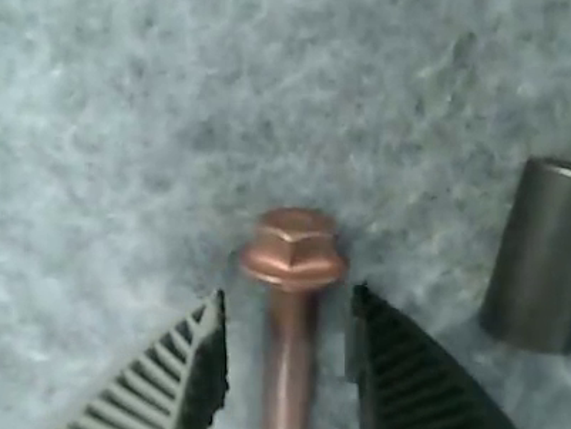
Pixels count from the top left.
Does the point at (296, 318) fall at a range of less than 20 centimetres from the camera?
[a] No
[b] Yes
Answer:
[b] Yes
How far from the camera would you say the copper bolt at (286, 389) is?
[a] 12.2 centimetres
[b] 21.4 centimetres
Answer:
[a] 12.2 centimetres
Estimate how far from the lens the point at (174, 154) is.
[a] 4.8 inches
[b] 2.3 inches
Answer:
[a] 4.8 inches
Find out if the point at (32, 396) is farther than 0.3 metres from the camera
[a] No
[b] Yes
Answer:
[a] No
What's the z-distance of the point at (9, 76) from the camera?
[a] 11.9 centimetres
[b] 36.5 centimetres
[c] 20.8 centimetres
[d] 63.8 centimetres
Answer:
[a] 11.9 centimetres
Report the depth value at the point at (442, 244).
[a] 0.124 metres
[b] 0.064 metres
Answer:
[a] 0.124 metres
